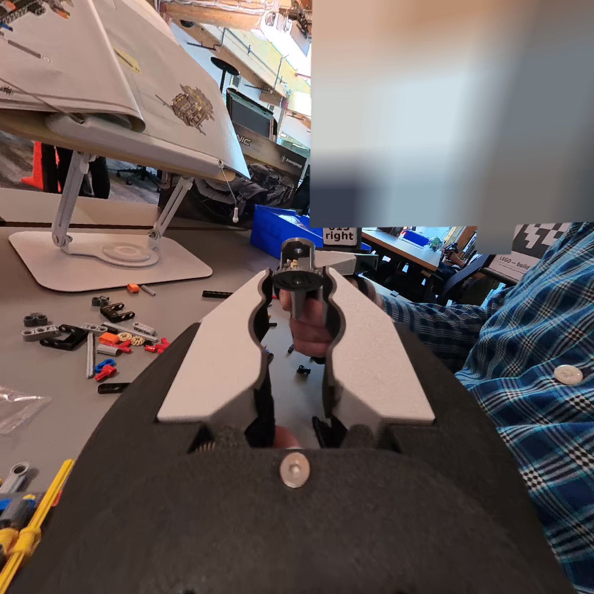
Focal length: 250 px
more distant of pixel (384, 354) / pixel (564, 259)	pixel (564, 259)
the white stand at (112, 266) distance to camera	14 inches
spatial distance the plaid sleeve at (433, 320) to the grey table at (225, 244)	19 inches
straight-line distance pixel (103, 360) to the small round lego assembly at (297, 257)	8 inches
